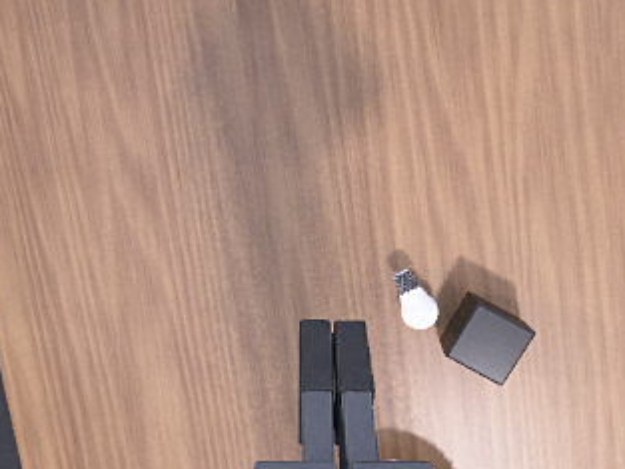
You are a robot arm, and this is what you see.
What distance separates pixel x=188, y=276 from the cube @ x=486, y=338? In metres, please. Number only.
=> 0.171
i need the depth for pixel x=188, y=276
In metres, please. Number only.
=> 0.311
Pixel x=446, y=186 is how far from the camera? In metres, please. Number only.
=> 0.287
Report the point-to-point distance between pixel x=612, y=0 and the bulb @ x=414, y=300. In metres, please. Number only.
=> 0.177
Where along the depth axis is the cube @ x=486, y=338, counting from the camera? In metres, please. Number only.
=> 0.258
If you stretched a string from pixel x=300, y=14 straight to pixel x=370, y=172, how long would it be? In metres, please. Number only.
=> 0.093
